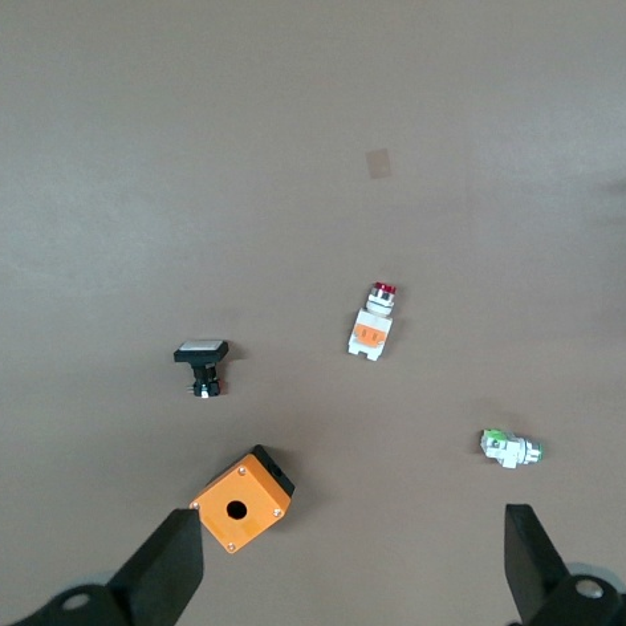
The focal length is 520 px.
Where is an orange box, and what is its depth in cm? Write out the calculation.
Location: (247, 498)
Edge pixels: (223, 472), (267, 528)
Size in pixels = sqrt((267 - 223)**2 + (528 - 472)**2) = 71 px
Physical size ~ 7.7 cm
Depth = focal length * physical size / size in pixels = 520 * 7.7 / 71 = 56.4 cm
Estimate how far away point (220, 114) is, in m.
0.54
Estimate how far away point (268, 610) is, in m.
0.62
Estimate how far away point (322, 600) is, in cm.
62.2
